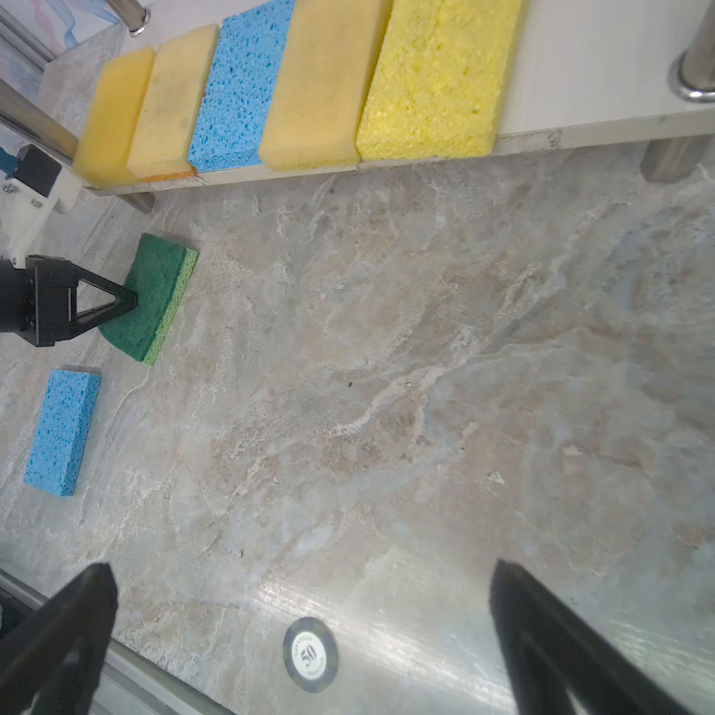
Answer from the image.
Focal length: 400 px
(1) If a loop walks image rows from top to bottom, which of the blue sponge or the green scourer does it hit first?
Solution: The green scourer
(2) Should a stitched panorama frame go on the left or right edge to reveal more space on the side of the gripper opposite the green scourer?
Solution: Right
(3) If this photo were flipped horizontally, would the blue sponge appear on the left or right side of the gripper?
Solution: Right
